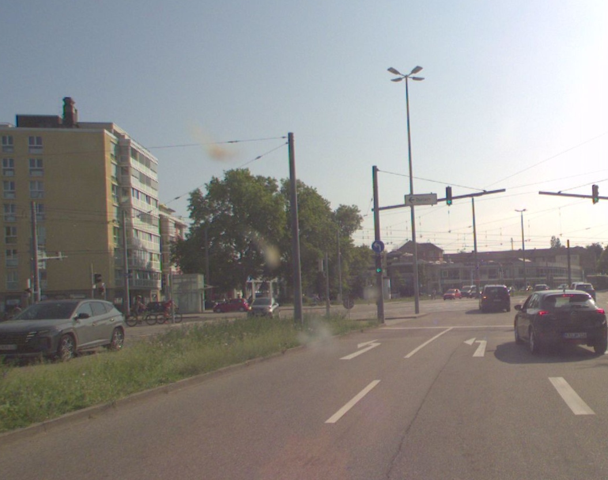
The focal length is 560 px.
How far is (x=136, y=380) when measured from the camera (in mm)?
9830

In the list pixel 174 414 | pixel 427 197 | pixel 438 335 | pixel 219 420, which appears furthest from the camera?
pixel 427 197

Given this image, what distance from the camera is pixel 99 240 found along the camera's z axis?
78.6 m

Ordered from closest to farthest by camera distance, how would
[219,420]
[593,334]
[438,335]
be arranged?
1. [219,420]
2. [593,334]
3. [438,335]

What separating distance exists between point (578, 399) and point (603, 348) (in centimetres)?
504

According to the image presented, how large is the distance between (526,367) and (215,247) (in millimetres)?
75067

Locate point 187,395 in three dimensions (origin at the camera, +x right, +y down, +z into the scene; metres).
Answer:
(-1.58, 2.25, 8.76)

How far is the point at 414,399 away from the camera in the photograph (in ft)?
24.3

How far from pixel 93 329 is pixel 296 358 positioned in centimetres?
772

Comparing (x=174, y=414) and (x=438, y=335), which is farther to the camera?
(x=438, y=335)

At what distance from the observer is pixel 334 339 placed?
17.3 meters

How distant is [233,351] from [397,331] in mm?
9921

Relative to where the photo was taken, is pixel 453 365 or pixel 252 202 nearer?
pixel 453 365

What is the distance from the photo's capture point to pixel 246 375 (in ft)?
34.5

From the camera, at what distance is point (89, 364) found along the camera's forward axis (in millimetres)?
12346

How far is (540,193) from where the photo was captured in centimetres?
2454

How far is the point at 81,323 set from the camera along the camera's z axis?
17949 millimetres

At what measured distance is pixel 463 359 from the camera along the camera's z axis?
1113 cm

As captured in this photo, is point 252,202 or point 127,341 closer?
point 127,341

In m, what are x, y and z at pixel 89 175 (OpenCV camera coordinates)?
(-24.62, -7.46, 79.38)

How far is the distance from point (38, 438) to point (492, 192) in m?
22.0

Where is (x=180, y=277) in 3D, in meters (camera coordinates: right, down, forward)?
(-12.37, 4.16, 66.19)

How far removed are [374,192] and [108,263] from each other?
58.9 metres
